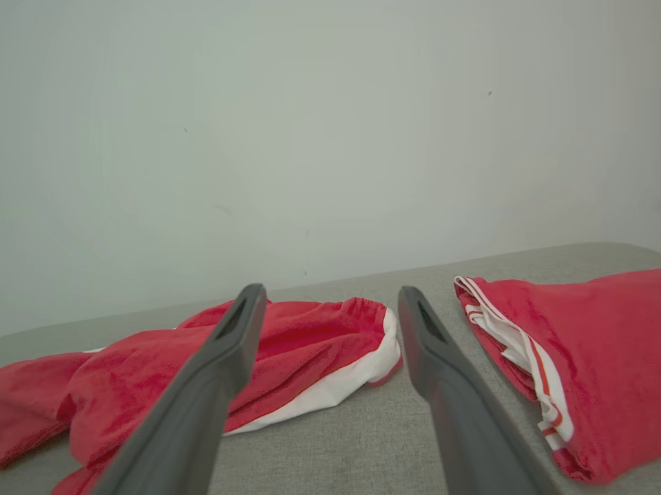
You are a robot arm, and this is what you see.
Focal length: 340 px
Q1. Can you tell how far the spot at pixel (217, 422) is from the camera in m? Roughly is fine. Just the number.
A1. 0.07

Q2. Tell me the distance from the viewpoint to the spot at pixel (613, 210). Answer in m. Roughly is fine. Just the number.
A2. 0.64

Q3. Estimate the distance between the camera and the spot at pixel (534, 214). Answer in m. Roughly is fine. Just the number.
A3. 0.65

